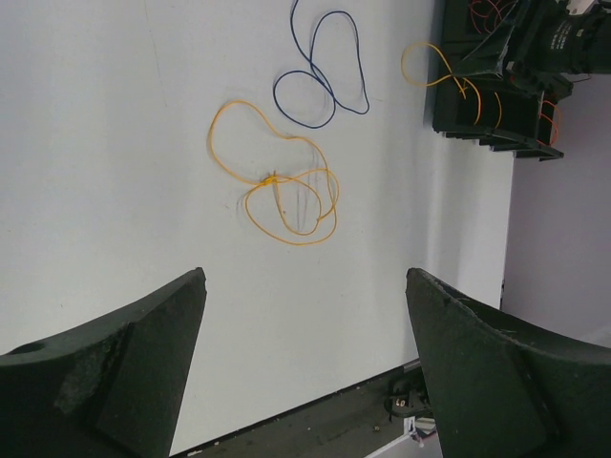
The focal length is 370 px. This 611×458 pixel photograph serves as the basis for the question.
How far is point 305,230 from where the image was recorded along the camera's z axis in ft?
1.453

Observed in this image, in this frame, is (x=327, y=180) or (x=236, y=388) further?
(x=327, y=180)

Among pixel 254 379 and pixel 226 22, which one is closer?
pixel 226 22

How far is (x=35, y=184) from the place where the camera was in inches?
11.19

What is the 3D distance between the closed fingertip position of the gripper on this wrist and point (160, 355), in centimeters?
6.2

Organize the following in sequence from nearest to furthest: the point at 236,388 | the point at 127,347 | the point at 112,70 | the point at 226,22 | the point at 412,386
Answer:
the point at 127,347
the point at 112,70
the point at 226,22
the point at 236,388
the point at 412,386

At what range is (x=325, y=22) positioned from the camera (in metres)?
0.423

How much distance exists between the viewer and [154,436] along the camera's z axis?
10.2cm

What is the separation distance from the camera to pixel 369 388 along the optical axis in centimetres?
54.4

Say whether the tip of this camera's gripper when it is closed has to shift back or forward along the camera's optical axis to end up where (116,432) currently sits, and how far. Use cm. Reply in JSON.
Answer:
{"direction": "back", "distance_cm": 6.7}

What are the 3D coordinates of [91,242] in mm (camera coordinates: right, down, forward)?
(-183, 9, 311)

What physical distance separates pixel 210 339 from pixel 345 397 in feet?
0.760

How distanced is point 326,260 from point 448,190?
26.5 cm

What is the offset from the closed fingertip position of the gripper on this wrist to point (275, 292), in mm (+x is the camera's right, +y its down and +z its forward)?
(-36, 52, 278)

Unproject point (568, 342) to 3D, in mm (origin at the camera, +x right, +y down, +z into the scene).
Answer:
(56, 24, 79)

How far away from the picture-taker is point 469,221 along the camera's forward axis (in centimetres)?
64.9

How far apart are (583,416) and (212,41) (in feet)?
1.260

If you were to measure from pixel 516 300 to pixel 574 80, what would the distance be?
45.3cm

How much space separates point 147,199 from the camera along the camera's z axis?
13.14 inches

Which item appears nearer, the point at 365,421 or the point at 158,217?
the point at 158,217

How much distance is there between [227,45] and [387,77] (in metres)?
0.226

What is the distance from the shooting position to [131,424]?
0.089 m

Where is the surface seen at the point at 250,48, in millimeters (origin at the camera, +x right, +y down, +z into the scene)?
(-59, -185, 374)

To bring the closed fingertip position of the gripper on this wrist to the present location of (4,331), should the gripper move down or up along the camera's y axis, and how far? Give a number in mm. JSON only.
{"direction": "down", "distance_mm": 59}

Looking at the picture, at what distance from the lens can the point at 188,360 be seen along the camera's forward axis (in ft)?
0.429

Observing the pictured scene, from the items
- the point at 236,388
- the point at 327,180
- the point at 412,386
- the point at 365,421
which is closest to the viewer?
the point at 236,388

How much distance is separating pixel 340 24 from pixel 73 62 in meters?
0.289
